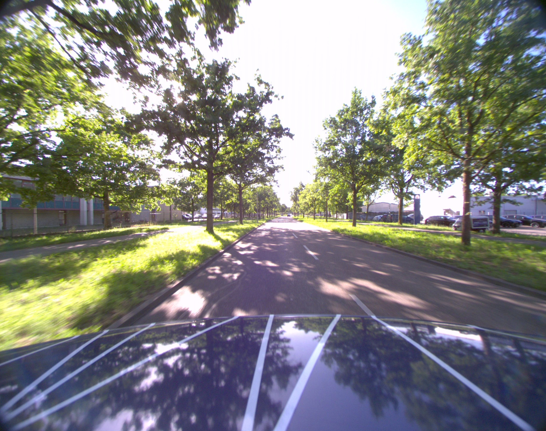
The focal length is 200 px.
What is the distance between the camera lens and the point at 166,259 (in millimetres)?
7176

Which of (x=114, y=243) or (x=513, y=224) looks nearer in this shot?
(x=114, y=243)

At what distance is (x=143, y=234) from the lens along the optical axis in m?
14.4

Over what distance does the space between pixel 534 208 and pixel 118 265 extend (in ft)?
188

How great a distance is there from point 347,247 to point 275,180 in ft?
52.2

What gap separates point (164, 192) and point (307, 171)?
1491 centimetres

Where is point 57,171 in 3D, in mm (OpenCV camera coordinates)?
(-14982, -3054, 13730)

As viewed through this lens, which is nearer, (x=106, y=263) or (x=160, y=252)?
(x=106, y=263)

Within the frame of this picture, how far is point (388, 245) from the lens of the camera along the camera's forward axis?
938cm

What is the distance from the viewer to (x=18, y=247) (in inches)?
349

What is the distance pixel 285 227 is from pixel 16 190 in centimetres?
2196

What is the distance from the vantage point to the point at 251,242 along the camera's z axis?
11672mm

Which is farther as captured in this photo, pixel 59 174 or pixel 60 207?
pixel 60 207

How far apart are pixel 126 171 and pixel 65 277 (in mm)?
14284

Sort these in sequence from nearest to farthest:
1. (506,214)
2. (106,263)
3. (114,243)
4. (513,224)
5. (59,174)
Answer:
(106,263) → (114,243) → (59,174) → (513,224) → (506,214)

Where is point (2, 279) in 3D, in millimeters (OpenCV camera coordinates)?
(-6421, 1519, 4671)

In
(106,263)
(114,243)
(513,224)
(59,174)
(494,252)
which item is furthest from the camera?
(513,224)

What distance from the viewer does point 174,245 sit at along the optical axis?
10.1m

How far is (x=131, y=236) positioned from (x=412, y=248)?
1645 cm

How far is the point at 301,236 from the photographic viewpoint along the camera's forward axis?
1388 cm

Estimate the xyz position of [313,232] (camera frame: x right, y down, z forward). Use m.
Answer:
(3.75, 1.53, 18.30)

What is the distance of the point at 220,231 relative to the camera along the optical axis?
54.0ft

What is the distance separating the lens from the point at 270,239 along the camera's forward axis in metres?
12.8
